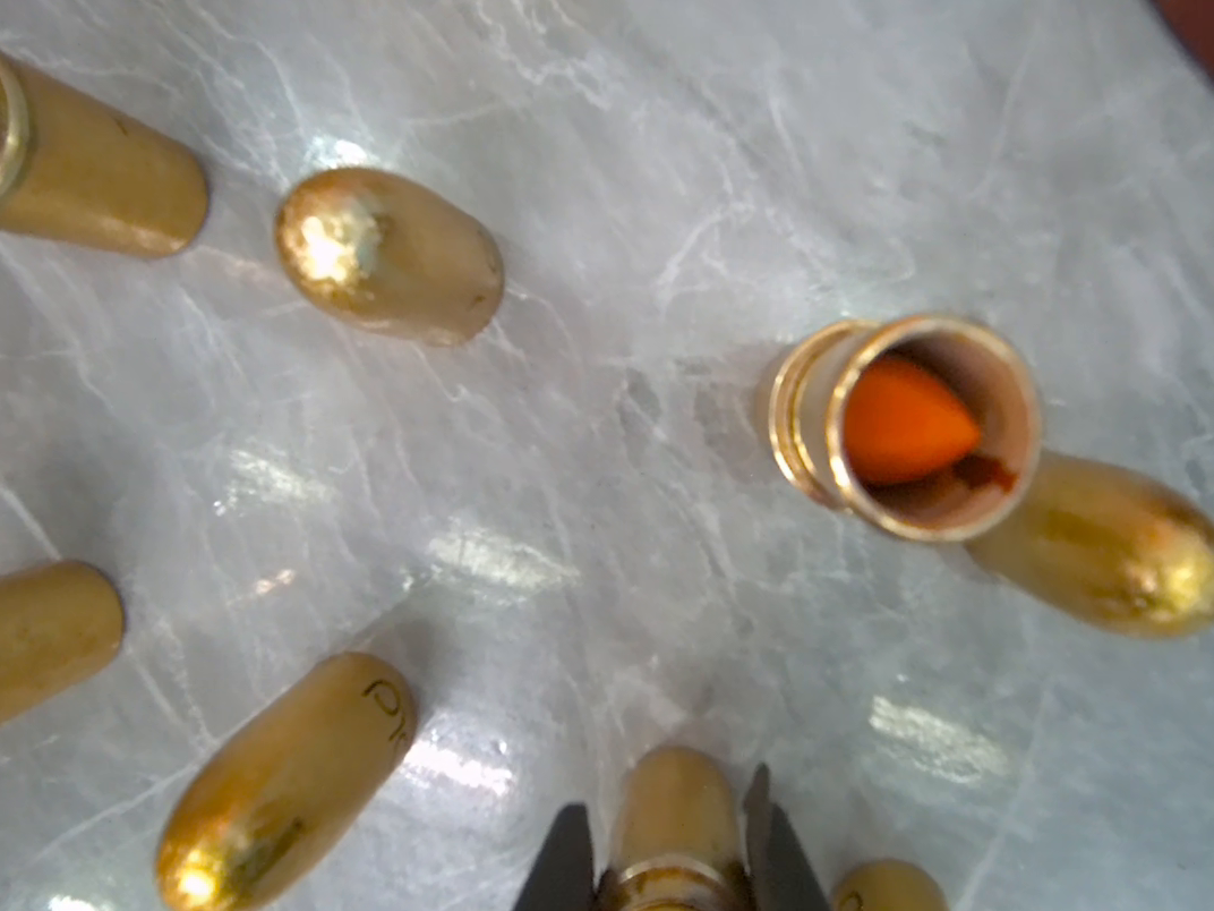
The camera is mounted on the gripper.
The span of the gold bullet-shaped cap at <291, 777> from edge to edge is 17 mm.
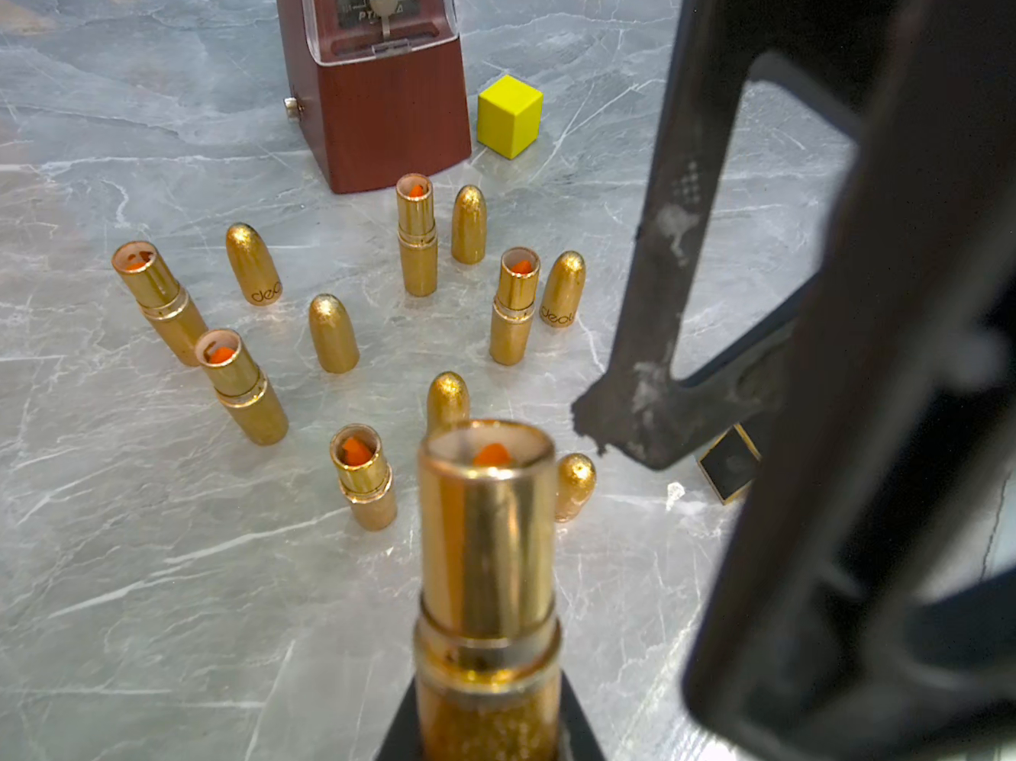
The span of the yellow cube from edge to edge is 39 mm.
